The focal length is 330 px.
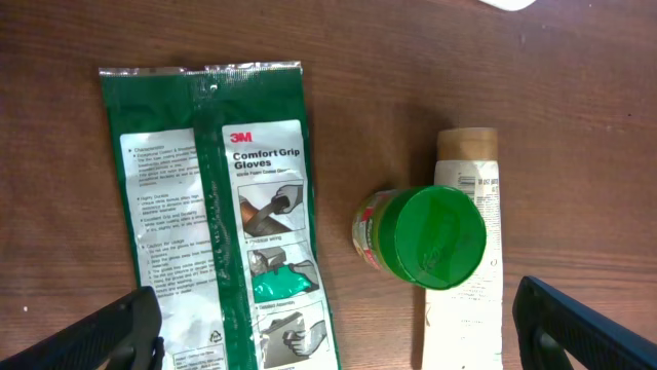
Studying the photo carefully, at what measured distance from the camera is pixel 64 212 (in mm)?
231

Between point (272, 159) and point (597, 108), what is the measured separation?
36.0 centimetres

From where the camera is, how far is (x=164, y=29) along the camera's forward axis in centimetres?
25.7

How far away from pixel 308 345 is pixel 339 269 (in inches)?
2.45

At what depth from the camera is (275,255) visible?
0.246 meters

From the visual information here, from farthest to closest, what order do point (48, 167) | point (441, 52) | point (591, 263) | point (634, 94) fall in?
1. point (634, 94)
2. point (591, 263)
3. point (441, 52)
4. point (48, 167)

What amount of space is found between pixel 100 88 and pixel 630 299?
538 millimetres

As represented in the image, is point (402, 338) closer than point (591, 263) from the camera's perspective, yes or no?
Yes

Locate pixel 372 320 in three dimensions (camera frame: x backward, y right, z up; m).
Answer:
(-0.280, 0.036, -0.113)

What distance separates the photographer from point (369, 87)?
29.5 cm

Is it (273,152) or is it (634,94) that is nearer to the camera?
(273,152)

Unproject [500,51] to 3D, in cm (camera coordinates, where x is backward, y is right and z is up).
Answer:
(-33.4, 17.3, 13.5)

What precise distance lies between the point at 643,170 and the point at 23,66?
0.588 metres

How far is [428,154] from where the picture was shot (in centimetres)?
30.5

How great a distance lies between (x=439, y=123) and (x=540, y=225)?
0.482 feet

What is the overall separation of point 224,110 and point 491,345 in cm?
29.0

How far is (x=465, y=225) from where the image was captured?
0.212 metres

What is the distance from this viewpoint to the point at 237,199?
244 mm

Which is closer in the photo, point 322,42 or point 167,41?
point 167,41

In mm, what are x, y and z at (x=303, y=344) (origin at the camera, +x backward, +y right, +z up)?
(-246, -19, -118)

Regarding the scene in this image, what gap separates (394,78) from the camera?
30.2cm

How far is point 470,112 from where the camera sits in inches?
12.60

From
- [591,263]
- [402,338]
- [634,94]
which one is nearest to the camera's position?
[402,338]
